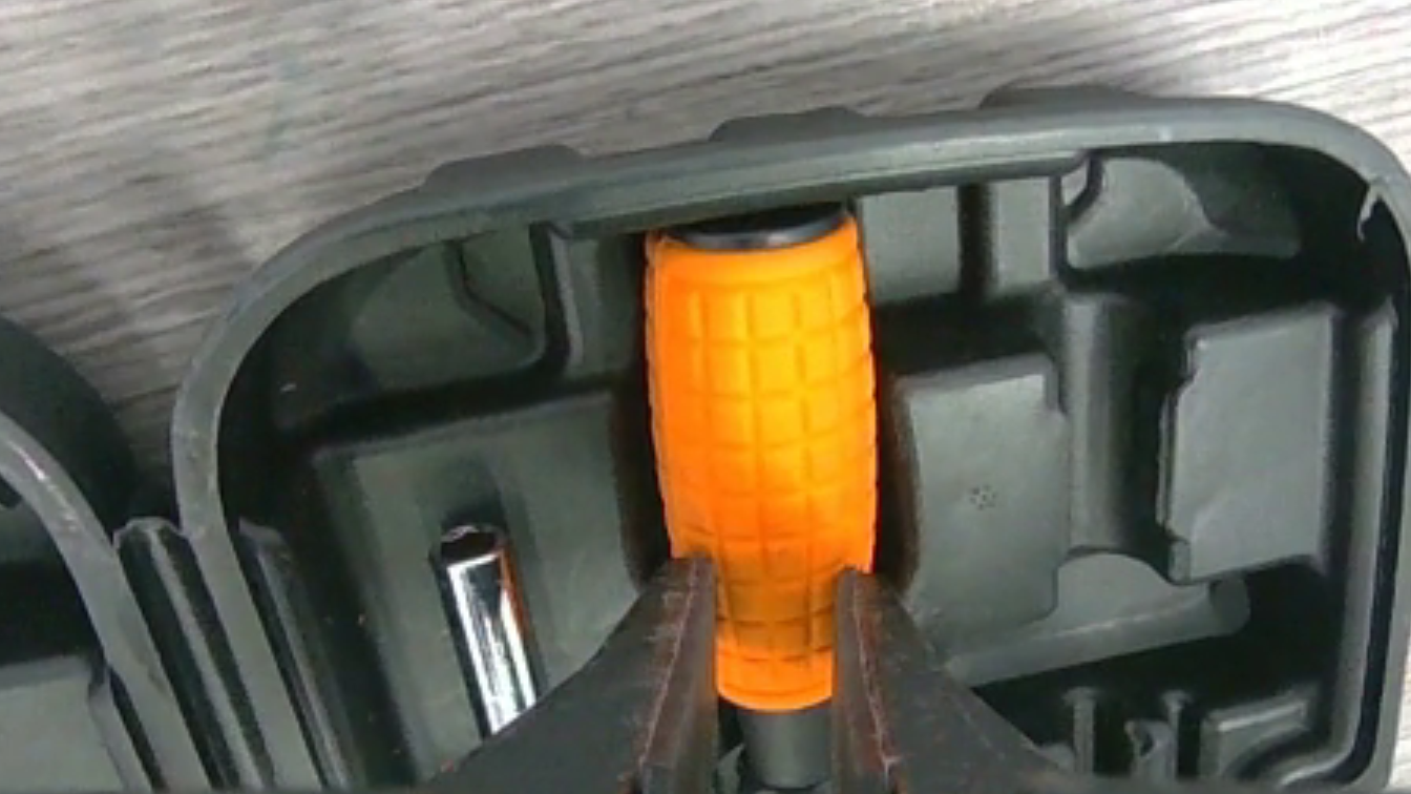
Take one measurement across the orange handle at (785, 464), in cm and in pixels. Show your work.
Physical size: about 2.4 cm
Edges: (659, 475), (873, 458)
Size in pixels = sqrt((873 - 659)^2 + (475 - 458)^2) = 215 px
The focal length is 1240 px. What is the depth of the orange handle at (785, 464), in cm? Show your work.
Distance from the camera = focal length * physical size / size in pixels = 1240 * 2.4 / 215 = 13.8 cm
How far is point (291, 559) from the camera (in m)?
0.131
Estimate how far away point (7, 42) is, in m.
0.131
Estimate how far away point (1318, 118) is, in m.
0.135
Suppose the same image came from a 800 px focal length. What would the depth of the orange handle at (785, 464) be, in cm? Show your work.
Distance from the camera = focal length * physical size / size in pixels = 800 * 2.4 / 215 = 8.9 cm
